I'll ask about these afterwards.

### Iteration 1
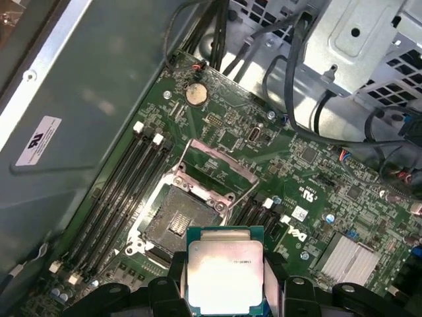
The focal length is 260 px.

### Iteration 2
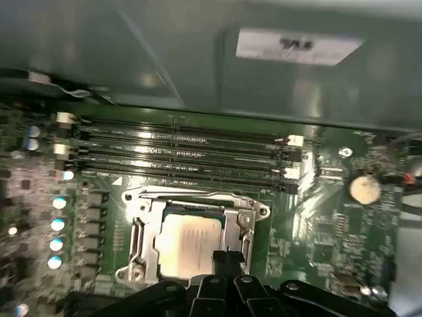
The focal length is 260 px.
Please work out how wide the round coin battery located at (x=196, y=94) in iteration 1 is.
I'd say 2.0 centimeters.

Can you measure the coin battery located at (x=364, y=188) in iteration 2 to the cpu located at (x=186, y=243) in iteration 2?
They're about 12.6 centimeters apart.

